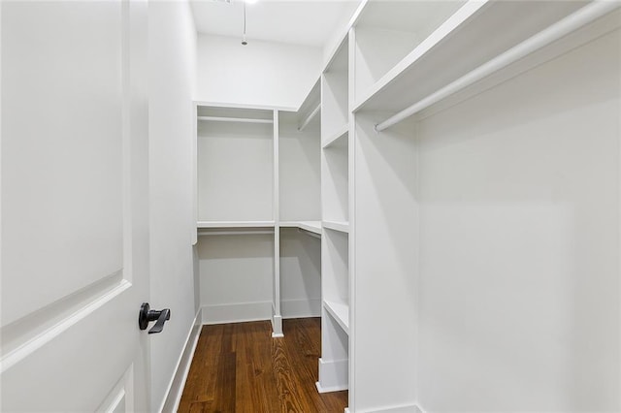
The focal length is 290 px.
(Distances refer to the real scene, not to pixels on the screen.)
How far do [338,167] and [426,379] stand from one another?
4.07 ft

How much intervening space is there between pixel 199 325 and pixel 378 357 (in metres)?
1.85

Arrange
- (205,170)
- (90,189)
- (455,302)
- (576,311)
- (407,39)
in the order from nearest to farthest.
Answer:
(90,189)
(576,311)
(455,302)
(407,39)
(205,170)

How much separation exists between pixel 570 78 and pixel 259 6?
2302 millimetres

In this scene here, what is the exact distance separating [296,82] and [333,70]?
4.06 feet

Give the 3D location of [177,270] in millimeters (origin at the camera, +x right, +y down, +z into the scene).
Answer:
(-787, 380, 1690)

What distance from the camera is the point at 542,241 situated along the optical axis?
0.82m

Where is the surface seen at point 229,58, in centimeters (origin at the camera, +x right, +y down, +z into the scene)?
(-78, -142, 276)

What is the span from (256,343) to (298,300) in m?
0.69

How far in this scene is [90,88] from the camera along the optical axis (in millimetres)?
470

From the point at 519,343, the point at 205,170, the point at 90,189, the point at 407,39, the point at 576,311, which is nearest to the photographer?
the point at 90,189

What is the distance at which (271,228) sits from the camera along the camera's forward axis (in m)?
2.79

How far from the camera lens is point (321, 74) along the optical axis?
1.80 m

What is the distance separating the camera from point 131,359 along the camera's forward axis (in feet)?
2.05

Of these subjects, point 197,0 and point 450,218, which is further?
point 197,0

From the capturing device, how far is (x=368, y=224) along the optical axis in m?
1.36

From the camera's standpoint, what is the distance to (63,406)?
0.39m

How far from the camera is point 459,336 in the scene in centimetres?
114

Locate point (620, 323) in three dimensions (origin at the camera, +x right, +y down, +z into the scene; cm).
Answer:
(70, 27, 65)

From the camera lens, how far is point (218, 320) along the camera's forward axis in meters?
2.79

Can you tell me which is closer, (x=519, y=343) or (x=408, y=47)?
(x=519, y=343)

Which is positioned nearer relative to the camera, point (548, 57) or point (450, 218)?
point (548, 57)

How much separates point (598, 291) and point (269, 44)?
3.01m
